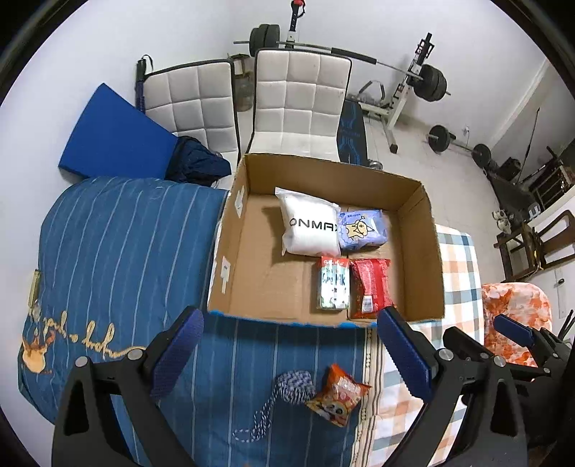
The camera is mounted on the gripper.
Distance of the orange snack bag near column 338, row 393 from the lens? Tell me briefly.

It's 26.5 cm away.

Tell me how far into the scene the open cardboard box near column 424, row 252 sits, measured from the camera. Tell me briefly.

The open cardboard box near column 424, row 252 sits about 32.8 cm away.

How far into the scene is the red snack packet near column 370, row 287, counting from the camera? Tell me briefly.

Close to 33.3 cm.

